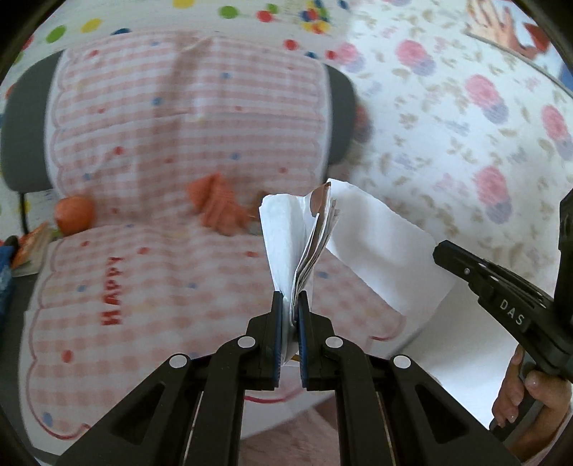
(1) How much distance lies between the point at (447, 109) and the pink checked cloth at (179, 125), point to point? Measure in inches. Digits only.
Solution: 26.5
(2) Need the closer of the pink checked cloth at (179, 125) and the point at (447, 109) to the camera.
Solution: pink checked cloth at (179, 125)
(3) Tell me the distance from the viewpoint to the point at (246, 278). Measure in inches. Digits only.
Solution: 10.0
